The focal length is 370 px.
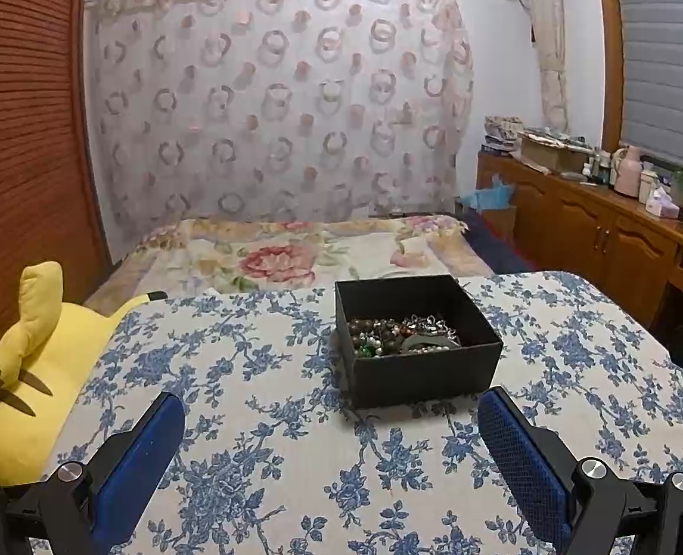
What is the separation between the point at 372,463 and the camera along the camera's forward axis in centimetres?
24.6

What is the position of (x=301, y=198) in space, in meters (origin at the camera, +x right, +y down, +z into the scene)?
(-0.242, -0.478, 2.184)

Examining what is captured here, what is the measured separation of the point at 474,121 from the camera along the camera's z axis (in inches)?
84.56

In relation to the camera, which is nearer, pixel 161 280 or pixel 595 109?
pixel 161 280

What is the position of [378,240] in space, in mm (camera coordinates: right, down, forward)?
(141, -140, 1380)

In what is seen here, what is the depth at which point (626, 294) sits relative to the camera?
1179mm

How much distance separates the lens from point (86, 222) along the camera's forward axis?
103.8 centimetres

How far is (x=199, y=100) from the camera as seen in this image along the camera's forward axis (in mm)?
1804

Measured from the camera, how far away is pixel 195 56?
5.525ft

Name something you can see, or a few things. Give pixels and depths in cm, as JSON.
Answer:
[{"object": "blue-flowered tablecloth", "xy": [309, 511], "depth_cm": 20.9}, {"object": "floral cover", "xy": [297, 254], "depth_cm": 127.4}, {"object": "black open box", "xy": [422, 371], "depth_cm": 28.0}, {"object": "yellow plush toy", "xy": [29, 380], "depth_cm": 39.7}]

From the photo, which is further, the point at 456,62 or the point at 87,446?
the point at 456,62

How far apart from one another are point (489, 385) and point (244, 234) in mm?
1264

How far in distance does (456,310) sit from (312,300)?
178 millimetres

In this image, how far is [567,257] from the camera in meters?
1.54

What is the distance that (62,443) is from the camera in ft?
0.75

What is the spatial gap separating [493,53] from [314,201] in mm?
1570

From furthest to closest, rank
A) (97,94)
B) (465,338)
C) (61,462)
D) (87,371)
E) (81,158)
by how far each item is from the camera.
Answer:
1. (97,94)
2. (81,158)
3. (87,371)
4. (465,338)
5. (61,462)

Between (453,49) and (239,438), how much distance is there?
7.807ft
